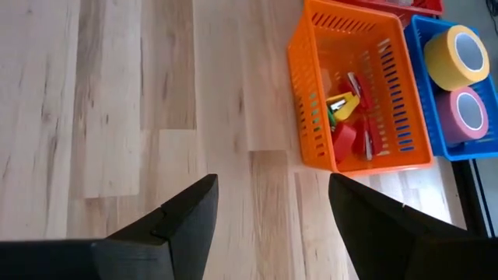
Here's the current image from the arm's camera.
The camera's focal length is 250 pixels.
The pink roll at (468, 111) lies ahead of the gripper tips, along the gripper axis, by 17.0cm.
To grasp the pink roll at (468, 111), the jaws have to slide right.
